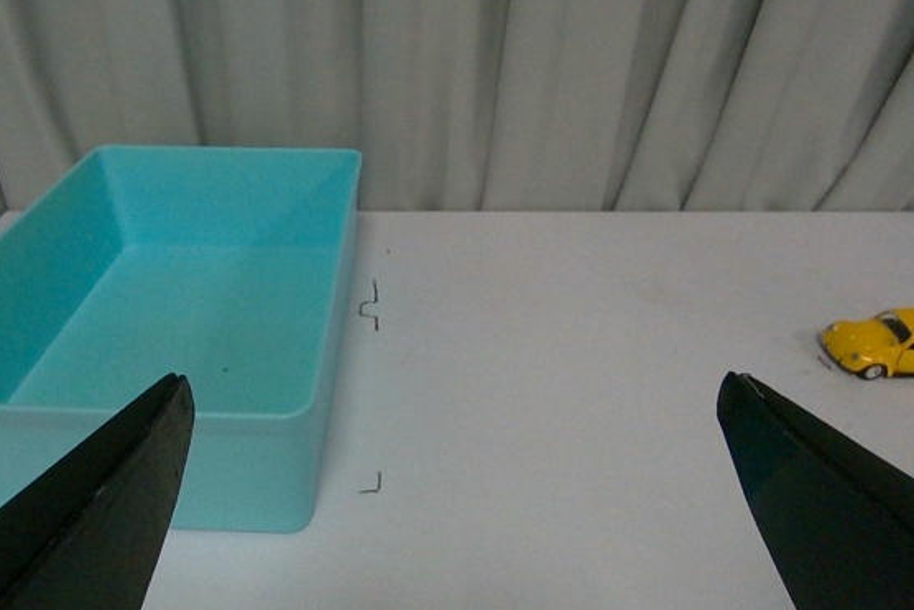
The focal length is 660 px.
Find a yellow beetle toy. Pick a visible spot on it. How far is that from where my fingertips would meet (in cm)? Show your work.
Where the fingertips would meet: pixel (445, 379), depth ≈ 10.2 cm
Yellow beetle toy: pixel (875, 341), depth ≈ 46.4 cm
Forward = object depth − fingertip depth = 46.4 − 10.2 = 36.2 cm
Right of the fingertips ≈ 33.9 cm
Down from the fingertips ≈ 5.0 cm
Distance = √(forward² + right² + down²) = √(36.2² + 33.9² + 5.0²) = 49.8 cm
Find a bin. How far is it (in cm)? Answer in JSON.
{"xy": [143, 314], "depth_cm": 53.1}
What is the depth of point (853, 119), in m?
0.604
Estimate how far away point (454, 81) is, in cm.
57.4
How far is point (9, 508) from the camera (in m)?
0.069
